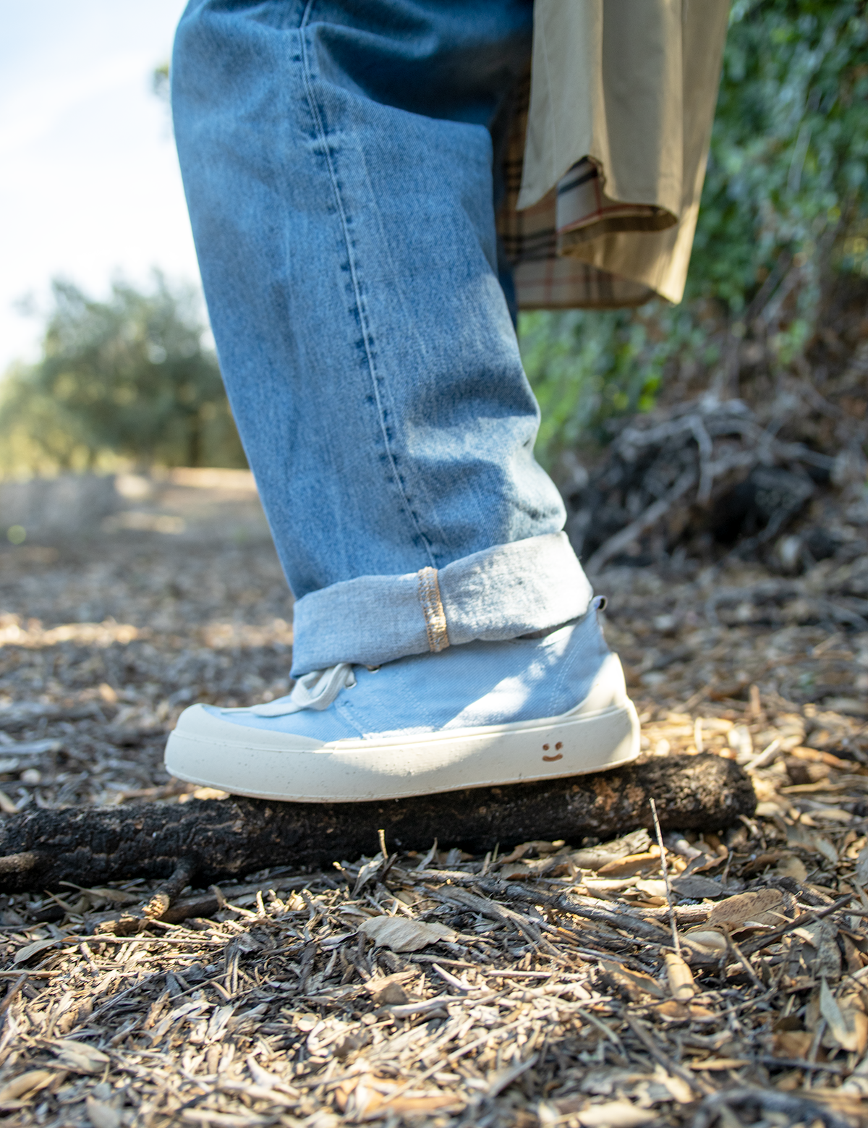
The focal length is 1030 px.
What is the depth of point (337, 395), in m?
0.61
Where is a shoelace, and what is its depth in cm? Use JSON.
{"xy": [311, 692], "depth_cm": 62.7}
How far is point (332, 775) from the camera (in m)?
0.60
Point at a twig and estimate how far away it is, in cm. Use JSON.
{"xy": [666, 879], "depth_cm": 51.3}
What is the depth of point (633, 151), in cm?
62.8
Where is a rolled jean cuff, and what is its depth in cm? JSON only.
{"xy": [441, 605], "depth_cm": 59.7}
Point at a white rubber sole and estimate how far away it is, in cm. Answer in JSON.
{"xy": [406, 756], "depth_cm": 59.6}
